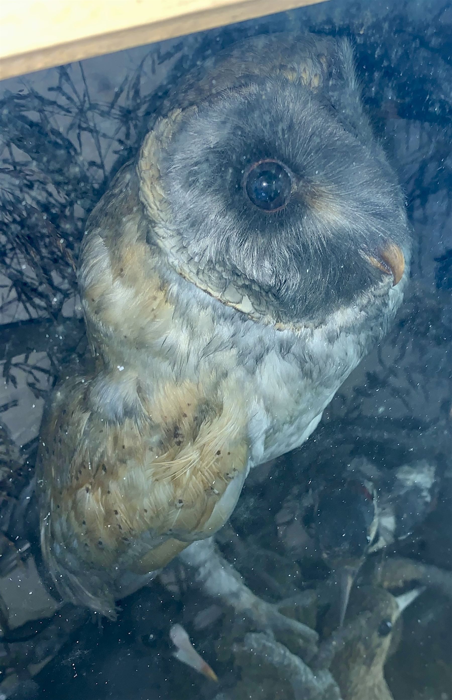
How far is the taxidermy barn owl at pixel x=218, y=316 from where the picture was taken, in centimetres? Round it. About 23 centimetres
